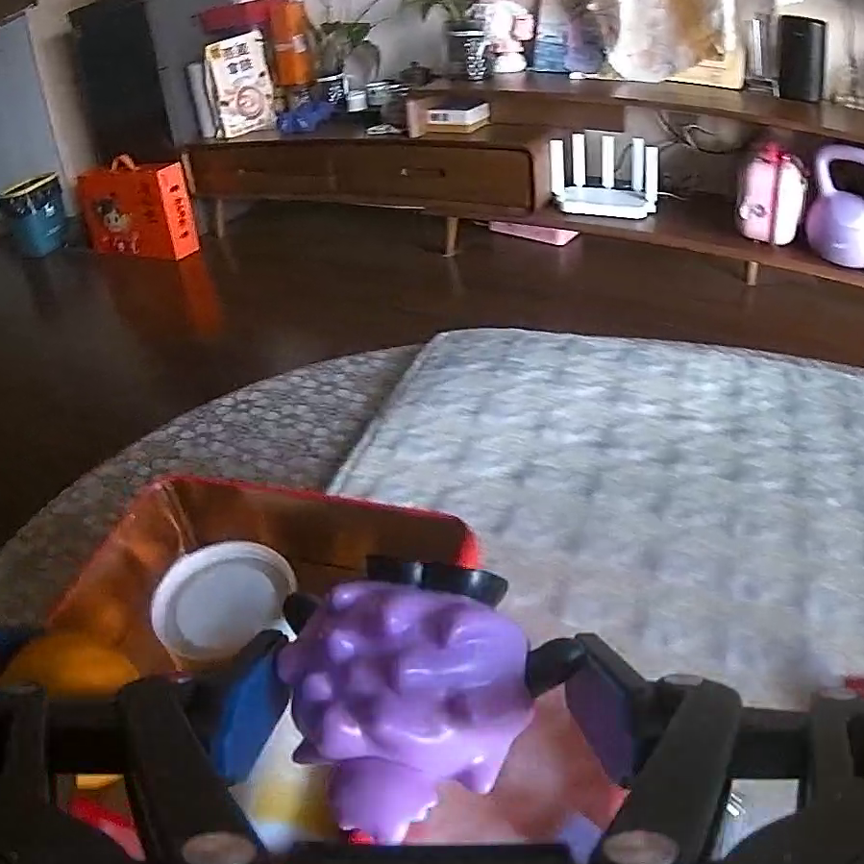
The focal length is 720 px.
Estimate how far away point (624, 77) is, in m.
1.515
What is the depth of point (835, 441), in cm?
43.6
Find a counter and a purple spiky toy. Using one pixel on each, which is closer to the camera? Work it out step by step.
Counter: pixel (735, 478), depth ≈ 42.1 cm
Purple spiky toy: pixel (407, 678), depth ≈ 11.8 cm
Compare the depths: 11.8 < 42.1
Closer: purple spiky toy
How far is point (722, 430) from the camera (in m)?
0.458
